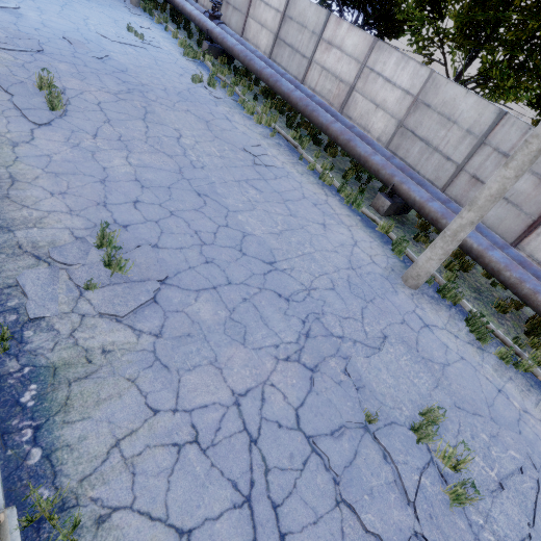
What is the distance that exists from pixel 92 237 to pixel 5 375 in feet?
8.00

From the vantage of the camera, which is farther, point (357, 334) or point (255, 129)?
point (255, 129)

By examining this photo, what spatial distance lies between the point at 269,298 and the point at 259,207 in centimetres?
291

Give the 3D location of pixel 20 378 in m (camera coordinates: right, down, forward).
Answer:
(-2.66, 1.15, 3.59)

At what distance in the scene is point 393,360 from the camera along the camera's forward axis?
5.78 meters

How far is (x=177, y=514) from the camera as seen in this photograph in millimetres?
3222

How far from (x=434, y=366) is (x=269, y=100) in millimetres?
11996

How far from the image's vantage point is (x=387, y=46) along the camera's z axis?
12504mm

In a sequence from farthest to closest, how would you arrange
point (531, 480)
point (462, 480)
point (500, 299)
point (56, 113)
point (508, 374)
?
point (500, 299), point (56, 113), point (508, 374), point (531, 480), point (462, 480)

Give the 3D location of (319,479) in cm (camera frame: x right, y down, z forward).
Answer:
(60, 251, 395)

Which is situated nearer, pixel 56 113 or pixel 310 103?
pixel 56 113

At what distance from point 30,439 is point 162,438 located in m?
1.23

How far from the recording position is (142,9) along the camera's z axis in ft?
59.0

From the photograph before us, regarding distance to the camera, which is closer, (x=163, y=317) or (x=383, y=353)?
(x=163, y=317)

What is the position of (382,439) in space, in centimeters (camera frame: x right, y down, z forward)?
(158, 238, 460)

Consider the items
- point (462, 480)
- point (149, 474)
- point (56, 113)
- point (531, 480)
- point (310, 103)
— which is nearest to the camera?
point (149, 474)

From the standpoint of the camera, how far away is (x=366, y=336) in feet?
20.0

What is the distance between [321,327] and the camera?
5837 millimetres

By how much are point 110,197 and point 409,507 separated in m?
6.72

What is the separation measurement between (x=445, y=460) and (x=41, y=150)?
28.6 ft

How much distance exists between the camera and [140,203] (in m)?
6.46

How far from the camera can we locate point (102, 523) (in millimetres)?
2986

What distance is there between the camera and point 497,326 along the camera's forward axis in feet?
26.8
